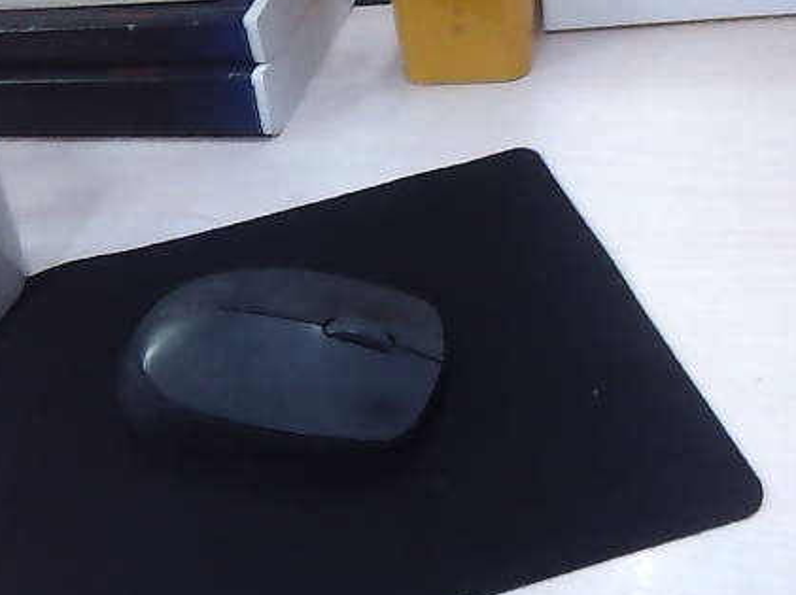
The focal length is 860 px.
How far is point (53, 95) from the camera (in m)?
0.40
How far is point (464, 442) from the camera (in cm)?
24.5
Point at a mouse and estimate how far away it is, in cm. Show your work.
Pixel: (265, 356)
Edge pixels: (121, 359), (443, 359)
Apparent span = 443 - 121 = 322 px
Actual span ≈ 9.3 cm
Distance = focal length * actual span / apparent span = 860 * 9.3 / 322 = 24.8 cm
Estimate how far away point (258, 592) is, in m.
0.22
